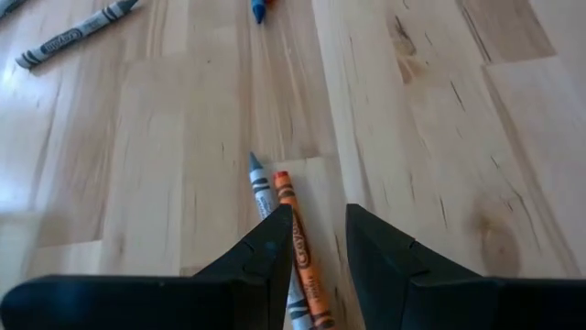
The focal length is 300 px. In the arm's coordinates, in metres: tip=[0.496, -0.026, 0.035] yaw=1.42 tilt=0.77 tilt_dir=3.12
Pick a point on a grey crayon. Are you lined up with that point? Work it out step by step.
Grey crayon: at (261, 187)
Where the gripper would land if lowered straight down: (326, 239)
Error right in the image ≈ -0.032 m
Error up in the image ≈ 0.024 m
Image right, in the arm's axes = (cos(yaw), sin(yaw)) = (cos(1.42), sin(1.42)) = (0.150, 0.989)
Image up, in the arm's axes = (-sin(yaw), cos(yaw)) = (-0.989, 0.150)
Move = error right * image right + error up * image up = -0.032 * (0.150, 0.989) + 0.024 * (-0.989, 0.150) = (-0.029, -0.028) m
Target = tip + move = (0.496, -0.026) + (-0.029, -0.028) = (0.467, -0.054) m
Length of the move = sqrt((-0.029)^2 + (-0.028)^2) = 0.040 m
Lined up (within 0.02 m)? 0.040 >= 0.02, so no
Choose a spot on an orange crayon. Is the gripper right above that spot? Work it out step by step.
Orange crayon: at (299, 247)
Where the gripper would land if lowered straight down: (326, 239)
Error right in the image ≈ -0.012 m
Error up in the image ≈ -0.006 m
Image right, in the arm's axes = (cos(yaw), sin(yaw)) = (cos(1.42), sin(1.42)) = (0.150, 0.989)
Image up, in the arm's axes = (-sin(yaw), cos(yaw)) = (-0.989, 0.150)
Move = error right * image right + error up * image up = -0.012 * (0.150, 0.989) + (-0.006) * (-0.989, 0.150) = (0.004, -0.013) m
Target = tip + move = (0.496, -0.026) + (0.004, -0.013) = (0.500, -0.039) m
Length of the move = sqrt(0.004^2 + (-0.013)^2) = 0.014 m
Lined up (within 0.02 m)? 0.014 < 0.02, so yes
